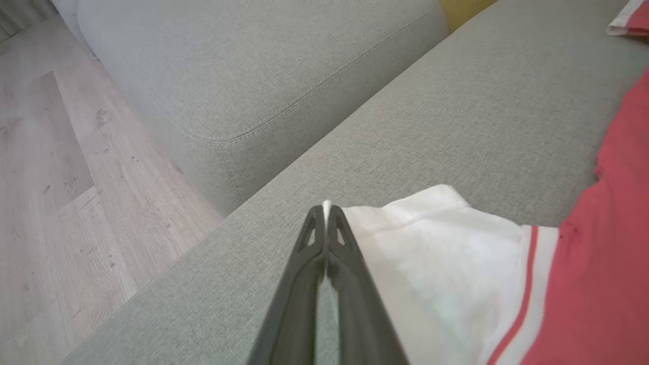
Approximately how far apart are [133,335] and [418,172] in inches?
9.52

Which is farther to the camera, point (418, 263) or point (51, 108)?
point (51, 108)

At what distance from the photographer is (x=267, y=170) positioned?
341 mm

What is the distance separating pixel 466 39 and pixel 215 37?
1.242ft

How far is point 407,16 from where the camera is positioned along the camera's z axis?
16.47 inches

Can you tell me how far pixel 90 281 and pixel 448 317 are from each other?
0.814m

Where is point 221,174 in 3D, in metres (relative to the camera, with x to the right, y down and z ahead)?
(-0.140, -0.025, 0.334)

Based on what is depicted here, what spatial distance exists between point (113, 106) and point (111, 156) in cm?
33.1

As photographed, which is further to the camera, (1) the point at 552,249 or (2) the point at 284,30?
(2) the point at 284,30

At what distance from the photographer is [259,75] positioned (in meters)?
0.345

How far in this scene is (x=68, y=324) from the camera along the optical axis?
1.763ft

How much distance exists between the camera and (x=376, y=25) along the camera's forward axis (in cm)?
39.8

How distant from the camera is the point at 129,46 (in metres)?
0.474

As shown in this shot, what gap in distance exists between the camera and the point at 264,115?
0.324m

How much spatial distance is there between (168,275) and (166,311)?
0.113ft

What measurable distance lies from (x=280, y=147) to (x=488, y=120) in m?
0.239

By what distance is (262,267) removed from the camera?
174mm

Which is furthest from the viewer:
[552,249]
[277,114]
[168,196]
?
[168,196]

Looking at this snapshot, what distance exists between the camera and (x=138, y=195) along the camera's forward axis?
2.370 ft

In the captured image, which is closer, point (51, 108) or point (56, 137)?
point (56, 137)

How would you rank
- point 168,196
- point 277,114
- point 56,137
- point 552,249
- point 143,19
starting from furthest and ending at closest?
1. point 56,137
2. point 168,196
3. point 143,19
4. point 277,114
5. point 552,249

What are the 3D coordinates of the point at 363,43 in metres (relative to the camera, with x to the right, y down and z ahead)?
(0.060, -0.234, 0.382)

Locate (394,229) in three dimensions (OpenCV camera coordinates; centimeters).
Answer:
(4.2, 2.2, 14.7)
